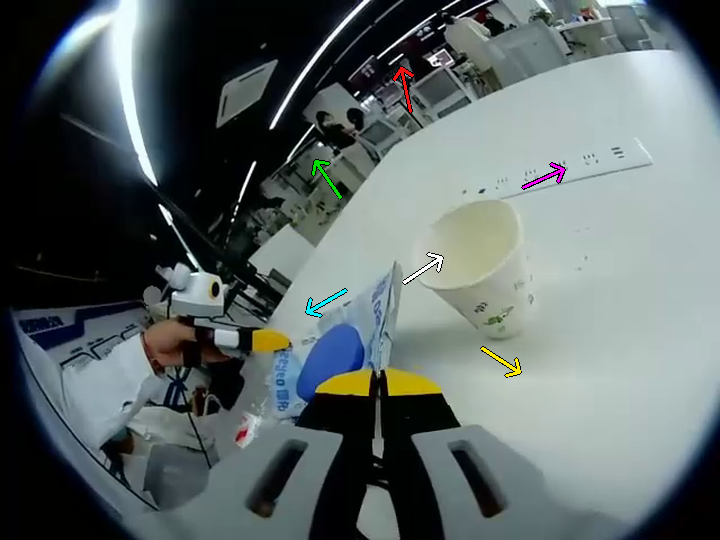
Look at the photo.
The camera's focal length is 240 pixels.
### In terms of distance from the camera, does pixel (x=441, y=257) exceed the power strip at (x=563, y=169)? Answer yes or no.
No

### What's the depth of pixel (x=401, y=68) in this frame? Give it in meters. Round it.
2.51

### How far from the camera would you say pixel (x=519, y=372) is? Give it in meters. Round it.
0.12

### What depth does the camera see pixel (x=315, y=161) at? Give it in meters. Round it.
4.77

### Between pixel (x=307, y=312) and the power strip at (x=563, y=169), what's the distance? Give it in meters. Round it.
0.46

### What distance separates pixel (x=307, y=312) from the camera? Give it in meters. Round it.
0.43

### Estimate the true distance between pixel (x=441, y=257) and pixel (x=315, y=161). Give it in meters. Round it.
5.27

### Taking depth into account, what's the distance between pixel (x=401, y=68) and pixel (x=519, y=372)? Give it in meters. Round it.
3.69

